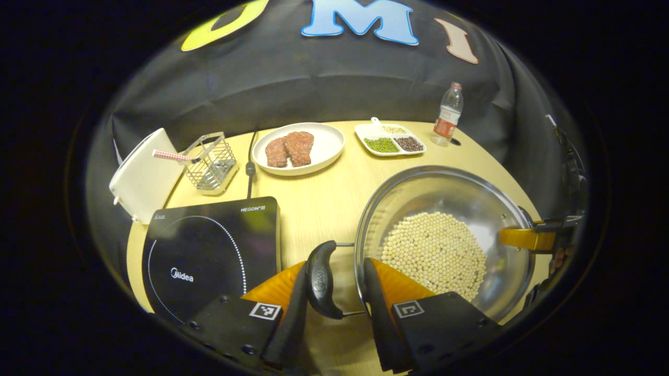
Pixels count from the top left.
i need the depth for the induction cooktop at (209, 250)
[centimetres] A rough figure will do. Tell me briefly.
Maybe 15cm.
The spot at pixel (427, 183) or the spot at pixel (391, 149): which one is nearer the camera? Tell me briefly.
Should be the spot at pixel (427, 183).
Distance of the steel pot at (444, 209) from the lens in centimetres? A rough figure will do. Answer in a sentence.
Its depth is about 22cm.
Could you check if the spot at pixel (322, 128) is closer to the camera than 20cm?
no
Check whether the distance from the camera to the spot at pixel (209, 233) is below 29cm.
yes
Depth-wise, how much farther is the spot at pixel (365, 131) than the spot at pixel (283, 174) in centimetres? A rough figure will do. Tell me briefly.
Something like 12cm.
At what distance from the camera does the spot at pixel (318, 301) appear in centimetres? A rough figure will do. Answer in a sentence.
The spot at pixel (318, 301) sits about 9cm away.
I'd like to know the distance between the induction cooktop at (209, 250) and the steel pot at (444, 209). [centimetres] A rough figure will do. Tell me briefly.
Close to 34cm.
